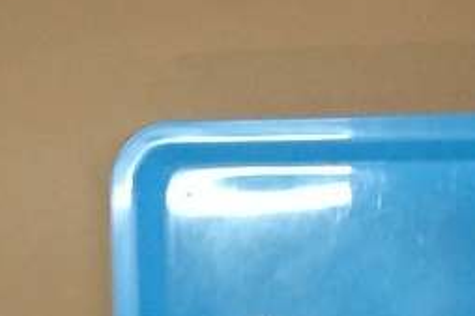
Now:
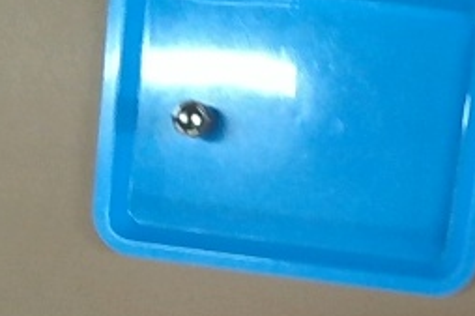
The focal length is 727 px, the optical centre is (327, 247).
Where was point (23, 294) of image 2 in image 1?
out of view
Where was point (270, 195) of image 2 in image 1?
out of view
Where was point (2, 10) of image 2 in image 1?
out of view
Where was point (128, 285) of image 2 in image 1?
out of view
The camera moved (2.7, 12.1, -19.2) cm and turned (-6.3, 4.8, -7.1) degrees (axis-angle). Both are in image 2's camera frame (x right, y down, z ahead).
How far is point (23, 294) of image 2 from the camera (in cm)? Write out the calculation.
In image 1: out of view, so can't triangulate
Depth by eye ≈ 66.3 cm
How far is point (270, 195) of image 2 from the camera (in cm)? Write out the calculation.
In image 1: out of view, so can't triangulate
Depth by eye ≈ 64.1 cm
